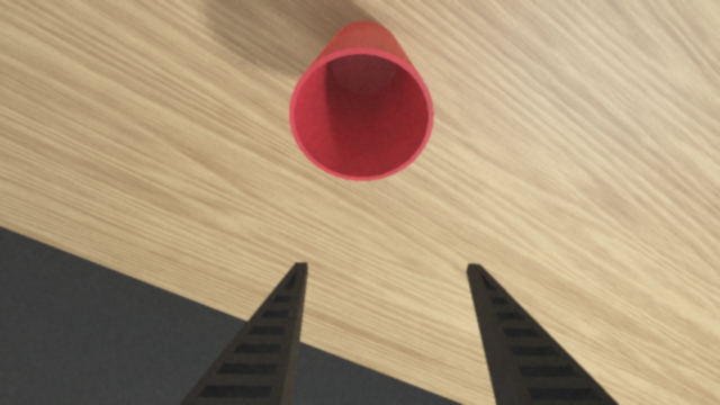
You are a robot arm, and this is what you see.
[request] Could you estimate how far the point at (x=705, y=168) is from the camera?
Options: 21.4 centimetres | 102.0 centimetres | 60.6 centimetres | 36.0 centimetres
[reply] 36.0 centimetres
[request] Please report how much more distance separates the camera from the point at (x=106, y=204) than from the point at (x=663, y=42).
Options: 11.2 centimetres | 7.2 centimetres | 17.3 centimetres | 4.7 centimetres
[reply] 11.2 centimetres
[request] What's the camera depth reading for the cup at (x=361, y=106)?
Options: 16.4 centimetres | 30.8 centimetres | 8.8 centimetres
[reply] 30.8 centimetres
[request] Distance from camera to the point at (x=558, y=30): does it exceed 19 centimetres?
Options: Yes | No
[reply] Yes
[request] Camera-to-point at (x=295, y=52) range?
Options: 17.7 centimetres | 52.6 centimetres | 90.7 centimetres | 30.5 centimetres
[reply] 30.5 centimetres
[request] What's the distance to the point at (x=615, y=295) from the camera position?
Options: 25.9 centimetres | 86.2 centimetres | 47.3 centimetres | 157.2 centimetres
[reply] 47.3 centimetres
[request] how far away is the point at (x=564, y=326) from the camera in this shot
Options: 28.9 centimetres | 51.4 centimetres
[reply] 51.4 centimetres
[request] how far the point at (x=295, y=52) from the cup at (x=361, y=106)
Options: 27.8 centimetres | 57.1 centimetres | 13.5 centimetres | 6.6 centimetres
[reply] 6.6 centimetres
